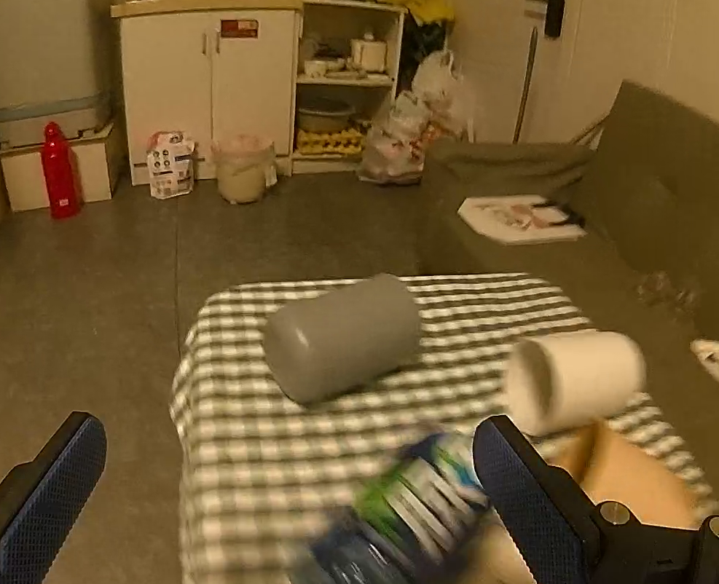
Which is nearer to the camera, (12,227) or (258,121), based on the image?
(12,227)

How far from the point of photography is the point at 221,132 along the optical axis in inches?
67.40

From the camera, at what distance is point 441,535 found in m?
0.180

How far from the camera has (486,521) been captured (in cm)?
19.3

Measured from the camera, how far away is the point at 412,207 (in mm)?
1853

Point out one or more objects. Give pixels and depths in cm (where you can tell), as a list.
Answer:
- white cup (575, 382): 28.1 cm
- grey-and-white checked cloth (247, 448): 27.3 cm
- washing machine (43, 33): 111.0 cm
- olive sofa (669, 229): 92.1 cm
- blue-labelled water bottle (393, 528)
- white cabinet (207, 84): 157.3 cm

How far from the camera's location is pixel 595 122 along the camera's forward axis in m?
1.233

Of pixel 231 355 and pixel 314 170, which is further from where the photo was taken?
pixel 314 170

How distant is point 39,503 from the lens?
0.063 meters

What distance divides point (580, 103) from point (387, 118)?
3.009 ft

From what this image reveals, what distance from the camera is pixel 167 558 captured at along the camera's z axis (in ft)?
2.008

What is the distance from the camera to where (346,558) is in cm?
16.8

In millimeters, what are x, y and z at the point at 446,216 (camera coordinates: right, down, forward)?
(218, -185, 1094)

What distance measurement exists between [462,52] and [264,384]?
2038mm

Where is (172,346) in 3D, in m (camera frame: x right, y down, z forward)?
(-0.451, 0.135, 1.018)

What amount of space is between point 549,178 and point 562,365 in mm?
1092

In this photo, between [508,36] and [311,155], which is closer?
[508,36]

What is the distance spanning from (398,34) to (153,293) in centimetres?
153.3
